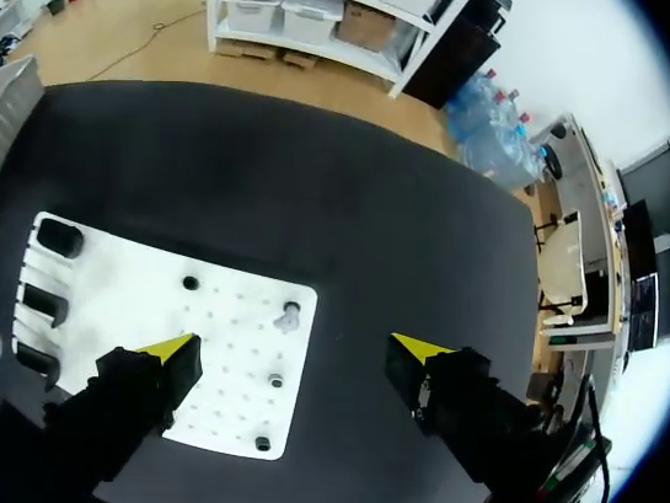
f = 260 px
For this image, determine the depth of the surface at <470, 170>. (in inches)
12.8
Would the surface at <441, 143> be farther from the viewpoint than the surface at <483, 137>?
Yes.
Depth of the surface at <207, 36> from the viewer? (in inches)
42.7
